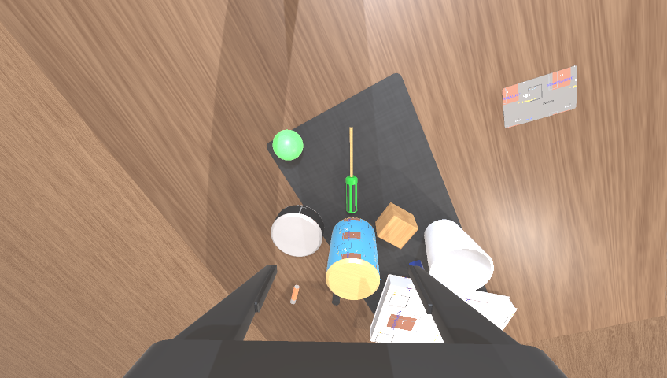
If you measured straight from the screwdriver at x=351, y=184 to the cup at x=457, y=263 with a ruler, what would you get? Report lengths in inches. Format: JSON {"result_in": 8.3}
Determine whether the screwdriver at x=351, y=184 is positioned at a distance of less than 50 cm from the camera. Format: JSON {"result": true}
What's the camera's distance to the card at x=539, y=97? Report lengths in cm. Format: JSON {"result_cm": 33.5}
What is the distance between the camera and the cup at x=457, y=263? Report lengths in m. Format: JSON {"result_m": 0.407}
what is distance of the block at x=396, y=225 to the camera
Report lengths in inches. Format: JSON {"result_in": 15.1}
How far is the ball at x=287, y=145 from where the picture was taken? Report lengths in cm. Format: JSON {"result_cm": 34.6}
